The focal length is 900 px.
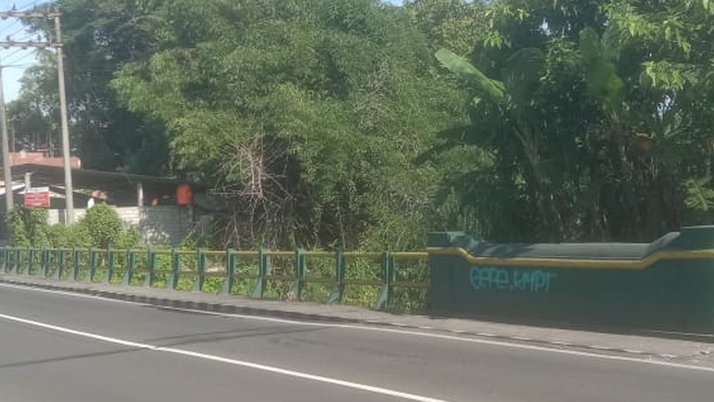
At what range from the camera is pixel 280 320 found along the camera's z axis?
17.5 m

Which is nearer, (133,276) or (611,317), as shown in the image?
(611,317)

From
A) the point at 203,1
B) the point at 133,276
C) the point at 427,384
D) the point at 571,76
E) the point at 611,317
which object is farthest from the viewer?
the point at 203,1

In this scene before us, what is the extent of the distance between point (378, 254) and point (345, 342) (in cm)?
475

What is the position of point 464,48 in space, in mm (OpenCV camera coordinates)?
(4404, -6249, 36959)

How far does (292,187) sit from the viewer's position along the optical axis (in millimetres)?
31341

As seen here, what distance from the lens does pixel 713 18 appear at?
13221 mm

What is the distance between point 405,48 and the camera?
106 feet

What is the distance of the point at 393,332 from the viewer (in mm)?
14668

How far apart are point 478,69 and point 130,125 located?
37501mm

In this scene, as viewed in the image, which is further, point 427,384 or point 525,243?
point 525,243

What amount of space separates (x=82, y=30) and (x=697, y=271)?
4260 cm

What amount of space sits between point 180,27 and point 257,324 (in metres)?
21.2

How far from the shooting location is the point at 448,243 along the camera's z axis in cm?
1613

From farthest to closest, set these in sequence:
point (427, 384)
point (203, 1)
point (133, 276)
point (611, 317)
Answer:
point (203, 1) → point (133, 276) → point (611, 317) → point (427, 384)

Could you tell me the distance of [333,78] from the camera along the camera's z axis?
101 ft

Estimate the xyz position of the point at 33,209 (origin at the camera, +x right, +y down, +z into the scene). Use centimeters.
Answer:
(-1448, 40, 4031)

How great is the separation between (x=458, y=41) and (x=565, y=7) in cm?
2260

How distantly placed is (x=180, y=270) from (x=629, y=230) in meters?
13.6

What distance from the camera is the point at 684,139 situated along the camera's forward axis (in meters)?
14.3

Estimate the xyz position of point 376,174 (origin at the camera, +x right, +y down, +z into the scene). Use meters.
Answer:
(0.61, -0.81, 27.71)

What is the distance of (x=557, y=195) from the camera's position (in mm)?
16957
